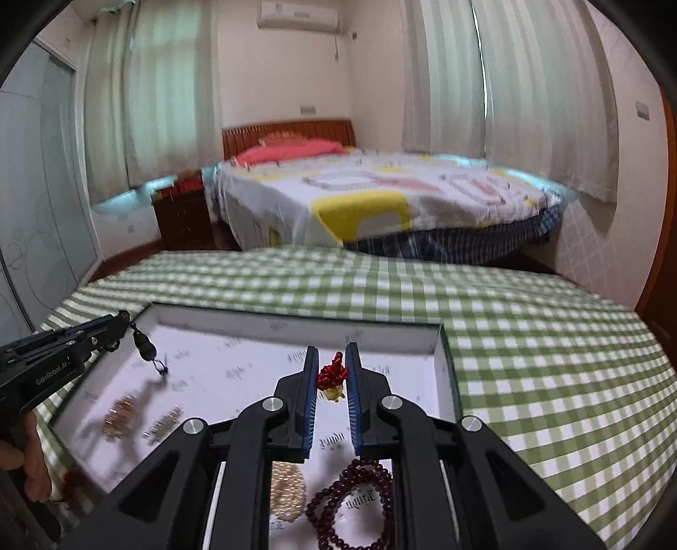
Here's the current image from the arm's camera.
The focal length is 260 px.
What's the depth to the spot at pixel 408,488? Reply in plain English.
Maybe 4.6 cm.
What's the 3D distance the spot at pixel 216,202 to the spot at pixel 349,150? Reply in plain English.
That's roughly 130.8 cm.
What distance separates the spot at pixel 529,398 from the camera? Reply in plain English.
16.5 cm.
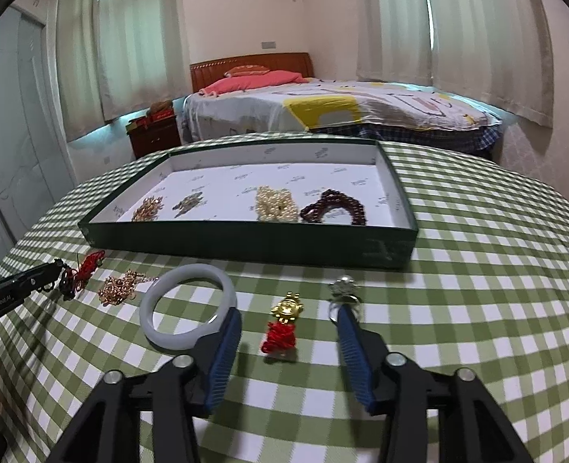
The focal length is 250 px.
What's the depth to the spot at pixel 300,240? Reply in plain English.
Maybe 16.5 cm.
What's the 3D distance the spot at pixel 191,98 to the spot at pixel 300,240? Reply in plain English.
That's roughly 228.0 cm.
What distance separates the spot at pixel 149,137 from the camera? Reply in plain English.
185.2 cm.
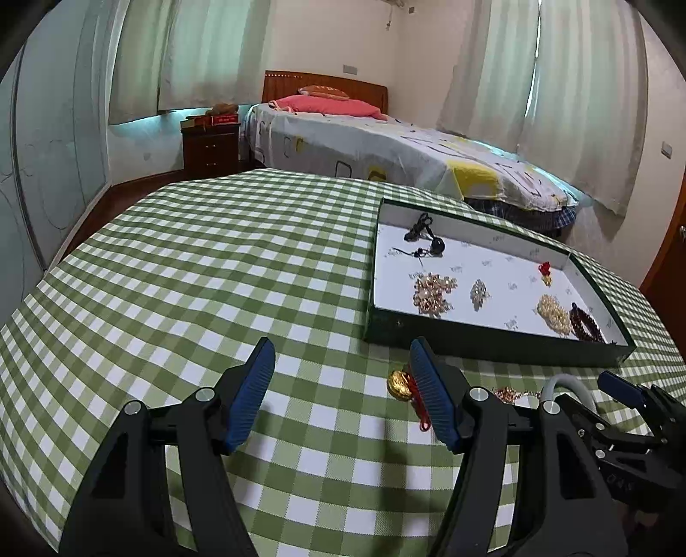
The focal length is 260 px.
What's the depth to the spot at pixel 148,332? Reply in plain English.
Maybe 15.9 cm.
What's the 3D distance the spot at pixel 548,253 to the spot at pixel 452,81? Reply in plain English.
That's roughly 219.2 cm.
What distance separates the spot at pixel 474,337 from the camera? Reply in plain English.
16.6 cm.
